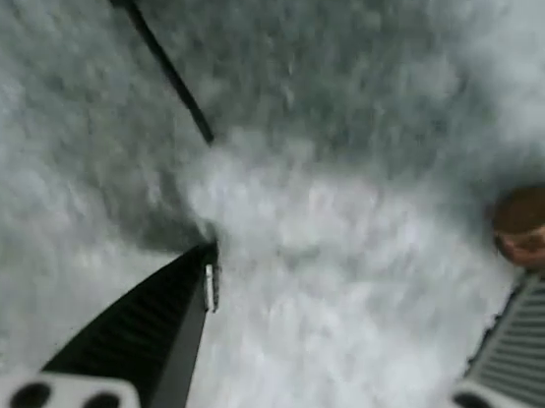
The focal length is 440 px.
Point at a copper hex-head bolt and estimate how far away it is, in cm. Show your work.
Pixel: (519, 212)
Endpoints: (518, 189), (518, 264)
Span in the image = 264 - 189 = 75 px
Physical span ≈ 2.0 cm
Distance from the camera = focal length * physical span / span in the image = 440 * 2.0 / 75 = 11.7 cm
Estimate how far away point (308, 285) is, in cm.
13.2
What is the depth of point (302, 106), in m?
0.11
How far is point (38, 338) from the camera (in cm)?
14.5
